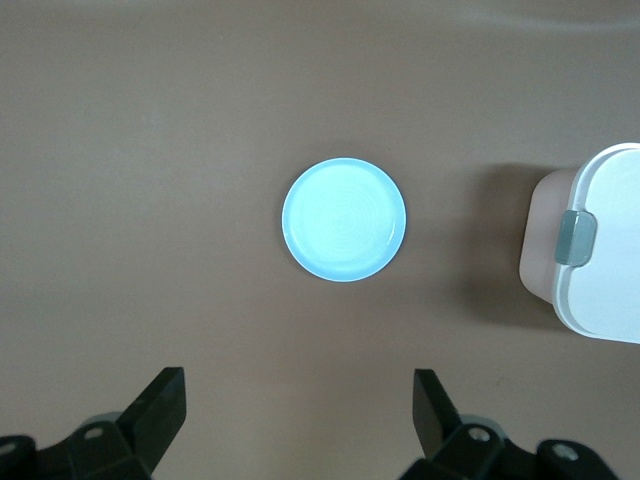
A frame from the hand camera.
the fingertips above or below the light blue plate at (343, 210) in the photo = Below.
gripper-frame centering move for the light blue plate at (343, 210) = 4.1 cm to the right / 7.6 cm up.
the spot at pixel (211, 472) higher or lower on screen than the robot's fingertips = Lower.
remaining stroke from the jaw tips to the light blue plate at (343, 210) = 43.7 cm.
